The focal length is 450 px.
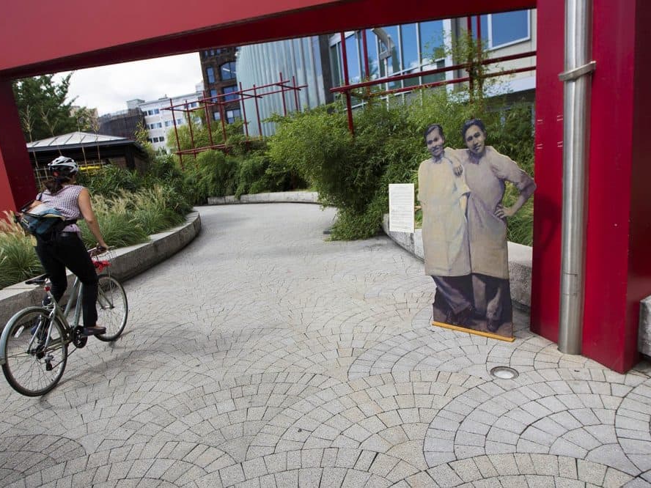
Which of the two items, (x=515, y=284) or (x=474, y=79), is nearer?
(x=515, y=284)

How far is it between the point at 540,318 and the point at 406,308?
1365mm

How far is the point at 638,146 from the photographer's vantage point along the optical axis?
9.62 ft

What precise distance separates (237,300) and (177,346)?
1376 millimetres

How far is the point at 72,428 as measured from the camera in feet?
10.3

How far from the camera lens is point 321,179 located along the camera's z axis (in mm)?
8407

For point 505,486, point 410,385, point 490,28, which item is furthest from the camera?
point 490,28

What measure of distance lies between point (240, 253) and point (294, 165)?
226 centimetres

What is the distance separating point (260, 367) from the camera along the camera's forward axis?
3.76 metres

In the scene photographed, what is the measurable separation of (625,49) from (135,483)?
3.95 meters

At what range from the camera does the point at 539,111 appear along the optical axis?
3.54 metres

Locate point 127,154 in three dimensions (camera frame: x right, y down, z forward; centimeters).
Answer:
(-771, -349, 1713)

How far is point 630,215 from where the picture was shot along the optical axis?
117 inches

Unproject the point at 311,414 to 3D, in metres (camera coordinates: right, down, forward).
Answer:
(-0.09, 1.15, 3.01)

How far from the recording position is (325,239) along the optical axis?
8.96 metres

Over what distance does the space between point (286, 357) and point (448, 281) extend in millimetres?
1622

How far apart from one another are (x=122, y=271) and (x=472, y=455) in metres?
6.20

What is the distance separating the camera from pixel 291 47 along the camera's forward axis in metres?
24.4

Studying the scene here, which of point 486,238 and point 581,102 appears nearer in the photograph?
point 581,102

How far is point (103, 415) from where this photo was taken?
3.26 meters

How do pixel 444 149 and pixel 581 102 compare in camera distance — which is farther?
pixel 444 149

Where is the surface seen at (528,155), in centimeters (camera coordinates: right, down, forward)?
(353, -154, 786)

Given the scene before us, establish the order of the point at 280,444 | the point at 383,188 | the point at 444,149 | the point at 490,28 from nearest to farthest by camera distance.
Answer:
the point at 280,444 → the point at 444,149 → the point at 383,188 → the point at 490,28
